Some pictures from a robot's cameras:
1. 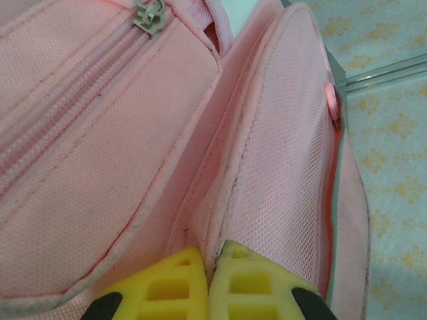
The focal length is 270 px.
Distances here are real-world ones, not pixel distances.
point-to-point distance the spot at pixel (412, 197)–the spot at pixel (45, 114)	67 centimetres
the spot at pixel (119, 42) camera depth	10 centimetres
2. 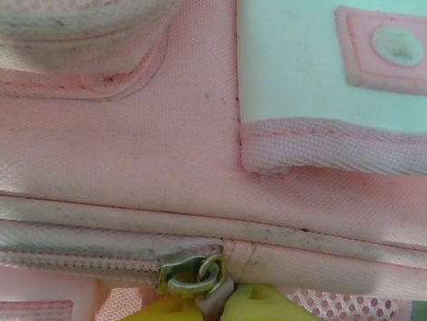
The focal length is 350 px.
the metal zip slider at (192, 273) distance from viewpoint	8 centimetres
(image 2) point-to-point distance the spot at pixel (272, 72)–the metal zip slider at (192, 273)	5 centimetres
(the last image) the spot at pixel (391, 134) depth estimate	7 centimetres
